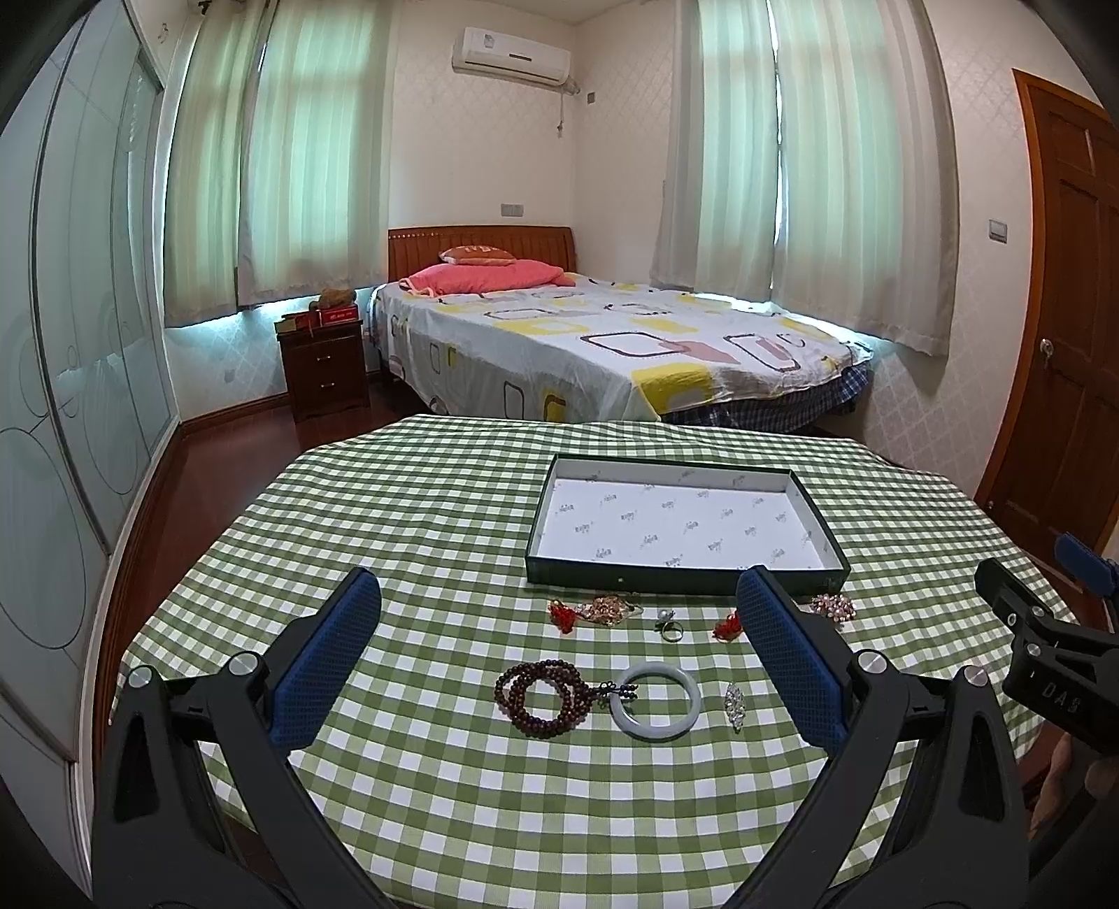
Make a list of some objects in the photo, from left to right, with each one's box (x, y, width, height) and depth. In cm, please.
- bed: [124, 415, 945, 494], 22.4 cm
- brown wooden nightstand: [278, 322, 92, 100], 198.1 cm
- bed: [366, 226, 505, 206], 93.8 cm
- pink pillow: [400, 259, 175, 37], 211.4 cm
- brown bead bracelet: [494, 659, 142, 79], 28.4 cm
- green shallow box: [525, 455, 325, 141], 49.0 cm
- red tassel ornament: [548, 601, 30, 33], 35.2 cm
- silver ring: [610, 662, 91, 79], 25.8 cm
- silver ring: [658, 620, 26, 23], 34.8 cm
- red tassel ornament: [713, 612, 29, 30], 33.6 cm
- silver brooch: [724, 684, 22, 49], 27.4 cm

